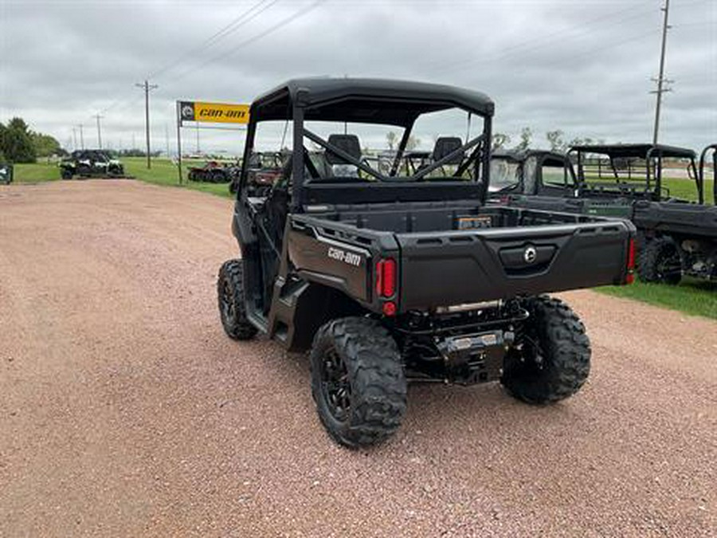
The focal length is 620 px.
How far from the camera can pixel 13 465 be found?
3.33m

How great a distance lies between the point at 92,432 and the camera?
147 inches

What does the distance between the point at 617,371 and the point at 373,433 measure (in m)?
2.47

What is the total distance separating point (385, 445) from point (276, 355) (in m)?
1.75

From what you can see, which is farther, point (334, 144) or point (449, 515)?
point (334, 144)

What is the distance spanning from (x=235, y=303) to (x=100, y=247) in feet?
20.4

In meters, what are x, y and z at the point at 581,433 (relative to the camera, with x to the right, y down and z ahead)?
(1.36, 1.01, 3.75)

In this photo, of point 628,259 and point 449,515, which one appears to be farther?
point 628,259

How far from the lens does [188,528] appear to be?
2.81 meters

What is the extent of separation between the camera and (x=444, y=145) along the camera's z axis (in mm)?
4570

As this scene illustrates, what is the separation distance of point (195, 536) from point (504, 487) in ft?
5.03

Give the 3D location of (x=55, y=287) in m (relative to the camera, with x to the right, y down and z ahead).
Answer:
(-3.68, 0.22, 7.46)

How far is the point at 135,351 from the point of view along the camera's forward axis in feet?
17.0

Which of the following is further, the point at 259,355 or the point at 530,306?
the point at 259,355

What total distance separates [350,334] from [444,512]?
1.05 m

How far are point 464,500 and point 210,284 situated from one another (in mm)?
5308

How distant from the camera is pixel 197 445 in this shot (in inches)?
140

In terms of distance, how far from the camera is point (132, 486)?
10.3 feet

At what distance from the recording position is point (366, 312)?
3904 mm

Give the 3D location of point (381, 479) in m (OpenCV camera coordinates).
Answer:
(0.12, 1.10, 3.23)

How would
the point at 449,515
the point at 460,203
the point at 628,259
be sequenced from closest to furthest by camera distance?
the point at 449,515
the point at 628,259
the point at 460,203

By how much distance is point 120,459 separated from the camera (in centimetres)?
340

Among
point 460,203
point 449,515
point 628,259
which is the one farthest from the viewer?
point 460,203
